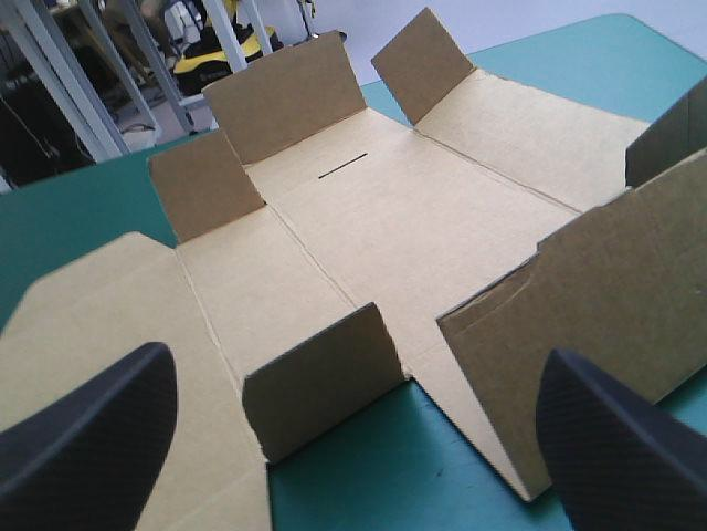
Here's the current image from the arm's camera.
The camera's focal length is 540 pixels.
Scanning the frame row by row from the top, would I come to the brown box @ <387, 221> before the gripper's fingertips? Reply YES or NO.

YES.

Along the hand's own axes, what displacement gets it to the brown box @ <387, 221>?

Right by 0.028 m / down by 0.078 m / forward by 0.342 m.

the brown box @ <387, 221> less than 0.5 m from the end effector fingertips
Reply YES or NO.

YES.

